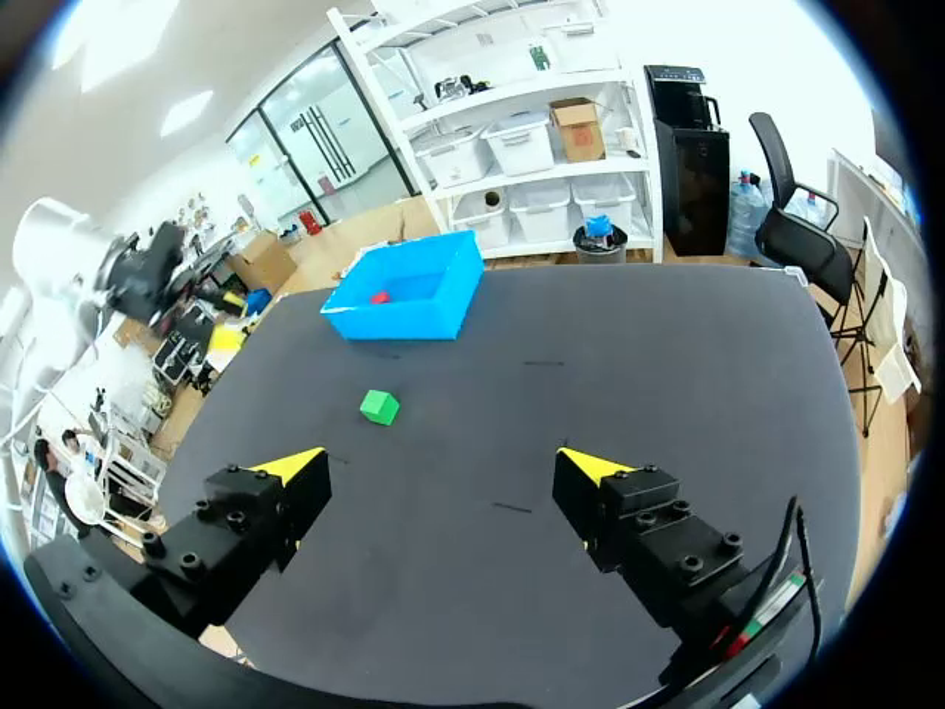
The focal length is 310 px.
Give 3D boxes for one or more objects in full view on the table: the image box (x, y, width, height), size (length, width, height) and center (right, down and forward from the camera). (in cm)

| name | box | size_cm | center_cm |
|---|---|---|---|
| green cube | [360, 390, 40, 35] | [3.3, 3.3, 2.7] | [-10.7, 6.7, 35.5] |

